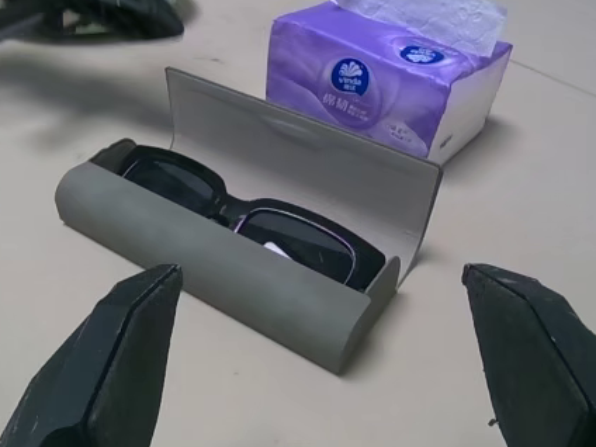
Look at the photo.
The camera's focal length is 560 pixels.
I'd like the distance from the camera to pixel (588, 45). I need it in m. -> Looks like 0.550 meters.
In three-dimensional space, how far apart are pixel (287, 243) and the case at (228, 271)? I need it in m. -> 0.027 meters or so.
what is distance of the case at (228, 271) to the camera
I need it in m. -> Estimated at 0.222 meters.
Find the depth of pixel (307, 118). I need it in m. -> The camera is 0.265 meters from pixel (307, 118).
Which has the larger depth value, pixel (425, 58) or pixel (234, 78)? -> Pixel (234, 78) is deeper.
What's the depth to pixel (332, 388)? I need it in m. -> Close to 0.205 meters.
